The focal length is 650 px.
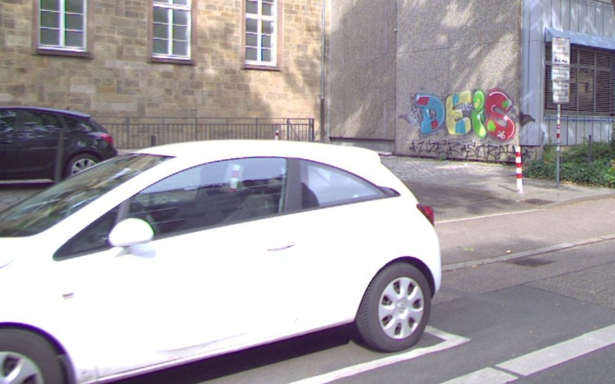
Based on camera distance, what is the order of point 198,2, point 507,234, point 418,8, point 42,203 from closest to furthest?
point 42,203
point 507,234
point 418,8
point 198,2

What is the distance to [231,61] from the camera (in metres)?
25.1

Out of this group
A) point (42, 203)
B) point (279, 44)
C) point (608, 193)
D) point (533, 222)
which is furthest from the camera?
point (279, 44)

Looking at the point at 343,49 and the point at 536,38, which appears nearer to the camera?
the point at 536,38

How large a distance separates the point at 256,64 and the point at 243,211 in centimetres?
2151

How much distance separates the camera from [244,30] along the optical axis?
2514 cm

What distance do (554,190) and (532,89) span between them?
6624 mm

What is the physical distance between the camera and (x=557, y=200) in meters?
11.9

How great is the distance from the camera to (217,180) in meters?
5.05

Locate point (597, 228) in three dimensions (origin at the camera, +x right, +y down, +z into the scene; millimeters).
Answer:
(4537, 580, 9856)

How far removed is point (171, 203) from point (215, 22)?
20340 millimetres

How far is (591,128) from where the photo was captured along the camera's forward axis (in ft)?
66.5

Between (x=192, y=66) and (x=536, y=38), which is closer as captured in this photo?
(x=536, y=38)

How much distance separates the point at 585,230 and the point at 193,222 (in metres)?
6.86

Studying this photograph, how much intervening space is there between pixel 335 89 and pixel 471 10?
8.14m

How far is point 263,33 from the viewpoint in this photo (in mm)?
26009

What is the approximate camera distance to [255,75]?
25.7 m

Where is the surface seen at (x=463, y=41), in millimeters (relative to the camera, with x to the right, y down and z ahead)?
(5136, -4780, 20844)

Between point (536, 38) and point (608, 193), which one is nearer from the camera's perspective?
point (608, 193)

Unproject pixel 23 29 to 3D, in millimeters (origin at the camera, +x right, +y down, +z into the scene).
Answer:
(-8698, -4908, 21264)

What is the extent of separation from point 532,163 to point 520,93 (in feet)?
13.4

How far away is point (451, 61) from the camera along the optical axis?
21.4 m

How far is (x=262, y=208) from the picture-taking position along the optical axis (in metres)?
4.45
